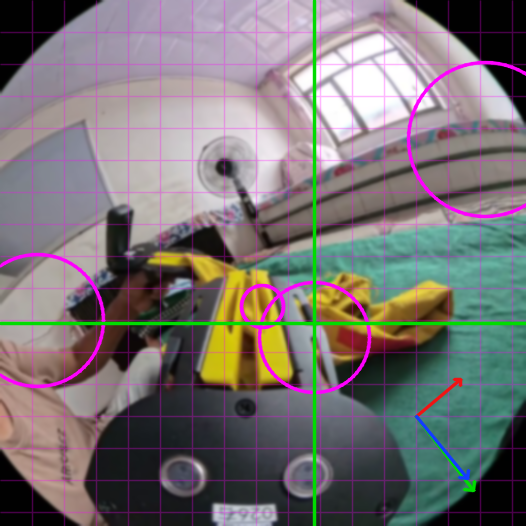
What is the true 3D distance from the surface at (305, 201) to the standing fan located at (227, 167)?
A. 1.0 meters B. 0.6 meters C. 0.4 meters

A. 1.0 meters

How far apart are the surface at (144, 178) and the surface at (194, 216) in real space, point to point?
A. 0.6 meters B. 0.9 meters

B. 0.9 meters

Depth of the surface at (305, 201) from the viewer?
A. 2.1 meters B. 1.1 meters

A. 2.1 meters

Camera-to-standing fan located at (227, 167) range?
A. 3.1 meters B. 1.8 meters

B. 1.8 meters

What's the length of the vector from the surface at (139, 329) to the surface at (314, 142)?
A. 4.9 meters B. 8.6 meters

A. 4.9 meters

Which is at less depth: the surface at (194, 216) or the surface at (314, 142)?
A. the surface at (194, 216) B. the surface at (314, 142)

A. the surface at (194, 216)

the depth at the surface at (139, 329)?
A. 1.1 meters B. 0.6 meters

A. 1.1 meters

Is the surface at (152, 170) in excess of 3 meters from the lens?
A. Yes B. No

B. No

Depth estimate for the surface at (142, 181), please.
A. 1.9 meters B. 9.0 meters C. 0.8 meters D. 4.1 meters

A. 1.9 meters

